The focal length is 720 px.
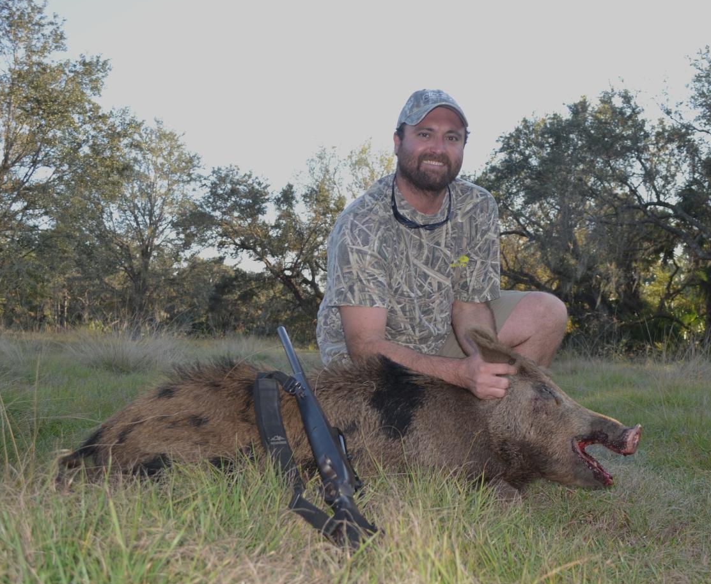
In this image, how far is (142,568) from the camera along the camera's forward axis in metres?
1.75

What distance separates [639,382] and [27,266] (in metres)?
16.1

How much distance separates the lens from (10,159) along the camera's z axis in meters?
19.6

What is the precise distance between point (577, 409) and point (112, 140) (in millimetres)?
20356

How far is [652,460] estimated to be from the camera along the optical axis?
17.2 ft

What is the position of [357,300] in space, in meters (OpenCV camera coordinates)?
(0.01, 0.05, 4.38)

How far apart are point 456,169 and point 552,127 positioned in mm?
17004

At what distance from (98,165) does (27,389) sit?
1640 cm

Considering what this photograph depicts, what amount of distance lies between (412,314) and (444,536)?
2664 millimetres

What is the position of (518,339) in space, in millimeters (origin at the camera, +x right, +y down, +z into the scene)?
(1114, 323, 4897)

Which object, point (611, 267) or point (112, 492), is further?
point (611, 267)

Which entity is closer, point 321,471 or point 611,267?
point 321,471

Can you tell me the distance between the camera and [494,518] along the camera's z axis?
3014 millimetres

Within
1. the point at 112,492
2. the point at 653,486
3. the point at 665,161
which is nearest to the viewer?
the point at 112,492

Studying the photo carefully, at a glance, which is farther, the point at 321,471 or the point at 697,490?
the point at 697,490

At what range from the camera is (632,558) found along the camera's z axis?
308 cm

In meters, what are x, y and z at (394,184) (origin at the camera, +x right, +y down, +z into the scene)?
(0.27, -0.74, 4.96)

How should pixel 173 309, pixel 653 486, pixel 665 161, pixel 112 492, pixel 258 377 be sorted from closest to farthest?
pixel 112 492 → pixel 258 377 → pixel 653 486 → pixel 665 161 → pixel 173 309

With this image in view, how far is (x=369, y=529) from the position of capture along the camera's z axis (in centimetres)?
247

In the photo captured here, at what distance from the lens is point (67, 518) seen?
2116 millimetres

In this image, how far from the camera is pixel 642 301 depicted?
2135 centimetres

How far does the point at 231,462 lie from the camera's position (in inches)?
123

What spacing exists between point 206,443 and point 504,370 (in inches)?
57.1
